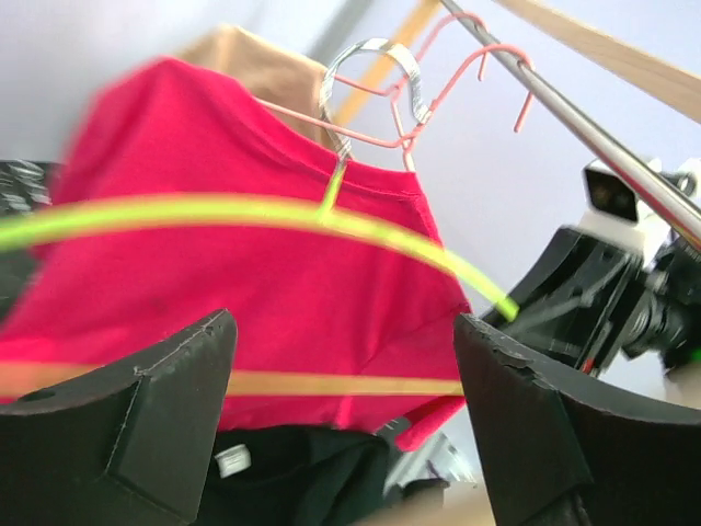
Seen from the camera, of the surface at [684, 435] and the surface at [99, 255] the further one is the surface at [99, 255].
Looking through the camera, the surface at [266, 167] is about 362 mm away.
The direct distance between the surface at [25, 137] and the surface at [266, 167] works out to 506 mm.
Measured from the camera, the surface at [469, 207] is 796 mm away.
